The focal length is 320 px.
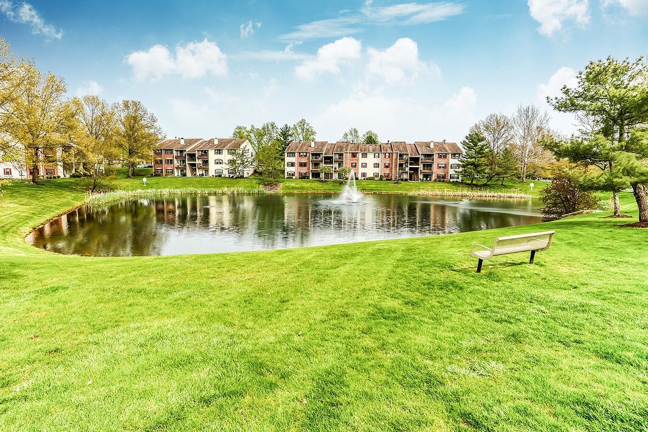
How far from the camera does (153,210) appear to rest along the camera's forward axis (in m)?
39.5

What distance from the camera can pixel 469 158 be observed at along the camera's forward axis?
77.3 meters

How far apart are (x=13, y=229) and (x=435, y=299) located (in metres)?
31.4

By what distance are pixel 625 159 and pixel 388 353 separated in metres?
16.0

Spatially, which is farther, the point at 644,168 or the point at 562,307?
the point at 644,168

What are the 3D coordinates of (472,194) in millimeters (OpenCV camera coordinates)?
(31747, -4674, 67500)

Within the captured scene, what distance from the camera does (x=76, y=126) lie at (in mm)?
46688

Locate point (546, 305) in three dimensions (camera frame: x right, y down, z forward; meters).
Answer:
(4.65, 1.88, 6.60)

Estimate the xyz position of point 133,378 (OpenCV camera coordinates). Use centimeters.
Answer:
(-286, 245, 475)

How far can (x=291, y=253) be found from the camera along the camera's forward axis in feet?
47.2

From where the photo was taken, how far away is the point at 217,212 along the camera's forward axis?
1501 inches

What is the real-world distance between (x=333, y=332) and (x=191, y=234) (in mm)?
21989

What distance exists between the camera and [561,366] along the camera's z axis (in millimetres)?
4621

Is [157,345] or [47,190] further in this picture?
[47,190]

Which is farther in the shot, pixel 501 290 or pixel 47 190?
pixel 47 190

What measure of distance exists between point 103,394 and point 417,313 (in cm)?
552

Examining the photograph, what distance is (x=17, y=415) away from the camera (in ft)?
13.3

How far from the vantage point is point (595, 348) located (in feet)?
16.3

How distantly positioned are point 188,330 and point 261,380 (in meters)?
2.40

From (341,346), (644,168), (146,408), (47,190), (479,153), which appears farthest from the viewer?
(479,153)

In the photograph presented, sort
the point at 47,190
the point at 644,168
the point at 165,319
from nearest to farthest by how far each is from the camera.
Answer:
the point at 165,319 < the point at 644,168 < the point at 47,190

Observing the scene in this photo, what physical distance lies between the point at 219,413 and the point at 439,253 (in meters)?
9.47

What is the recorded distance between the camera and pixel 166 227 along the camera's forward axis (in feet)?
92.5
